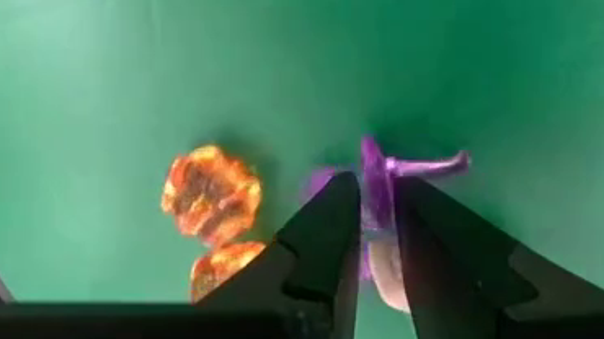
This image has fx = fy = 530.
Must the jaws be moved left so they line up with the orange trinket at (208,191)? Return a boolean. true
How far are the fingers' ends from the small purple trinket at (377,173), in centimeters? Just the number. 0.9
